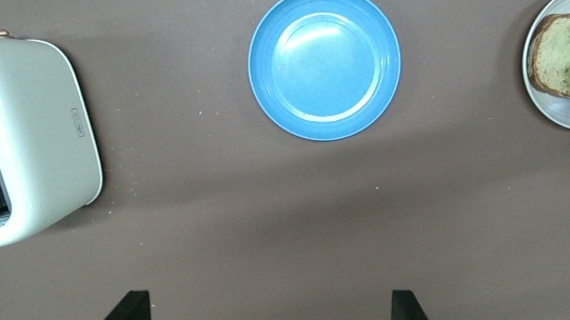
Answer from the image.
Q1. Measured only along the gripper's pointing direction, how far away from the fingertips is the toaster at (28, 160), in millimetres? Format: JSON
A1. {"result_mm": 260}

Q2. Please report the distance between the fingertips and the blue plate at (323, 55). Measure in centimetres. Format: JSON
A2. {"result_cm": 42.4}

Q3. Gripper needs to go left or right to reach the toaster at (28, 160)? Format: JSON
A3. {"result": "left"}

